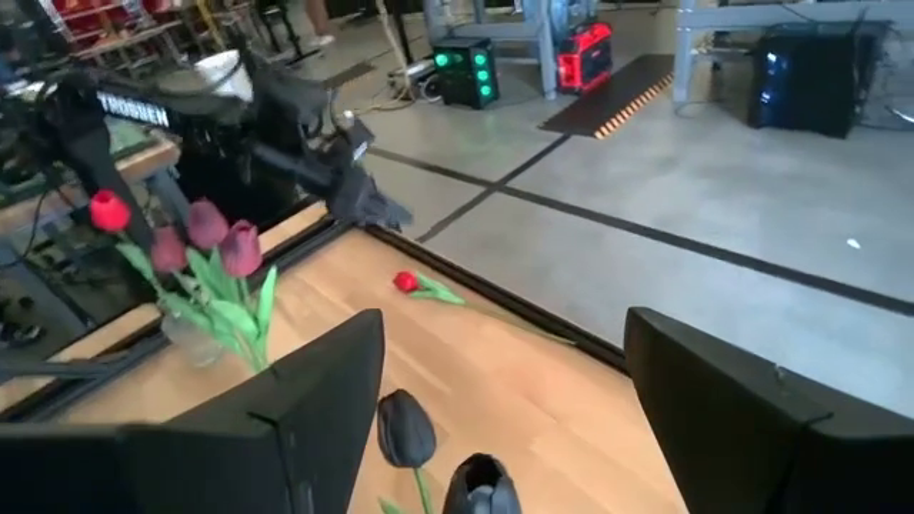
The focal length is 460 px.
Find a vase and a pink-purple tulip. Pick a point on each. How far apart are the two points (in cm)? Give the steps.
Vase: at (194, 343), depth ≈ 74.8 cm
Pink-purple tulip: at (239, 247), depth ≈ 37.0 cm
Difference across the image ≈ 29.3 cm
Depth difference = 74.8 − 37.0 = 37.8 cm
Distance = √(difference across the image² + depth difference²) = √(29.3² + 37.8²) = 47.8 cm
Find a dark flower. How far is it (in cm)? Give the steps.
Location: (407, 441)
Edges: (386, 395), (421, 465)
Span in the image = √((421 − 386)² + (465 − 395)²) = 78 px
Real span ≈ 4.5 cm
Distance = focal length × real span ÷ span in the image = 460 × 4.5 ÷ 78 = 26.5 cm
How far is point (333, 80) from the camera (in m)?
5.264
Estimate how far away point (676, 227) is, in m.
1.989
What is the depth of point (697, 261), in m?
1.801
